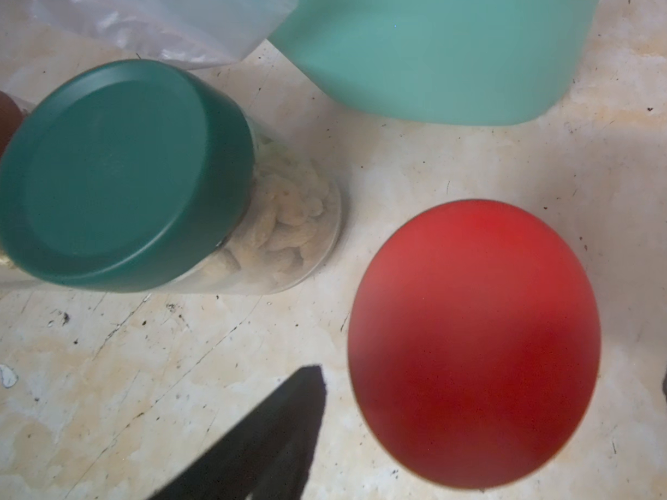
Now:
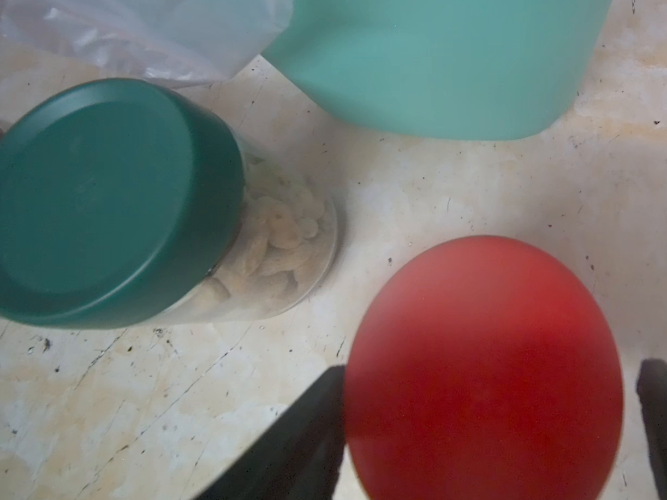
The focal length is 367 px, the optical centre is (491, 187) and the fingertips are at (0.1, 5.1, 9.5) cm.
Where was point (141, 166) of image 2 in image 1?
[159, 141]
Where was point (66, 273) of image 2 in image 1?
[91, 238]
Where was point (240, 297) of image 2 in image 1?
[249, 269]
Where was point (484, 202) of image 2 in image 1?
[482, 185]
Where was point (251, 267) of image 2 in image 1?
[260, 240]
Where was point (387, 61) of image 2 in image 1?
[388, 45]
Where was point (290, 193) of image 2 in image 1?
[296, 173]
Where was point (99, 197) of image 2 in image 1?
[120, 170]
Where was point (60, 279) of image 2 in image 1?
[84, 243]
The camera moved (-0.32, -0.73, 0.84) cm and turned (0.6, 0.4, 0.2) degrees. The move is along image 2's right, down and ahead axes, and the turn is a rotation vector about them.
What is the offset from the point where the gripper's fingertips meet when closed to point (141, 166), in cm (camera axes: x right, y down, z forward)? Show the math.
Same point in image 1: (159, 141)
Lens distortion: small
Corrected for the turn = (159, 141) rotated by (-0.6, -0.4, -0.2) degrees = (155, 146)
Disparity in y = 146 - 166 = -20 px
Pixels from centre = 146 - 187 = -41 px
Depth = (focal length × move down - pixels from centre × move ahead) / disparity = (367 × (-0.73) - (-41) × 0.84) / (-20) = (-267.91 - (-34.44)) / (-20) = -233.47 / (-20) = 11.7 cm
Right of the camera = (x - centre x) × depth / focal length = (141 - 491) × 11.7 / 367 = -11.2 cm
Down from the camera = (y - centre y) × depth / focal length = (166 - 187) × 11.7 / 367 = -0.7 cm
From the fingertips = (right, down, depth) - fingertips = (-11.2, -0.7, 11.7) - (0.1, 5.1, 9.5) = (-11.3, -5.8, 2.2) cm
Is that point where the fingertips would close? no
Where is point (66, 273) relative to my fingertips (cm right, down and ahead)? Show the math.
Same point in image 1: (91, 238)
Lens distortion: small
Corrected for the turn = (91, 238) rotated by (-0.6, -0.4, -0.2) degrees = (85, 244)
Disparity in y = 244 - 273 = -29 px
Pixels from centre = 244 - 187 = 57 px
Depth = (focal length × move down - pixels from centre × move ahead) / disparity = (367 × (-0.73) - 57 × 0.84) / (-29) = (-267.91 - 47.88) / (-29) = -315.79 / (-29) = 10.9 cm
Right of the camera ≈ -12.6 cm
Down from the camera ≈ 2.4 cm
From the fingertips = (right, down, depth) - fingertips = (-12.6, 2.4, 10.9) - (0.1, 5.1, 9.5) = (-12.7, -2.7, 1.4) cm
Is that point where the fingertips would close? no
